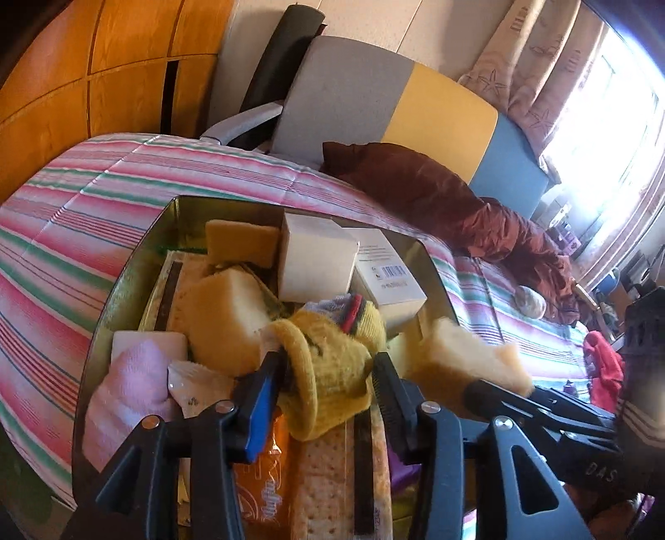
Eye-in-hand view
- Along the viewing direction, how far away is the point at x=340, y=236?
- About 16.8 cm.
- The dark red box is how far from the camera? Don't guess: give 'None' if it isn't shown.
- None
- Point to a pink cloth, then give the depth in centimeters. Don't guess: give 'None' if it isn't shown.
- x=129, y=382, 9.1 cm
- So how far away from us is the sponge seen at x=466, y=357 in this picture? Don't guess: give 'None' if it isn't shown.
- About 12.2 cm.
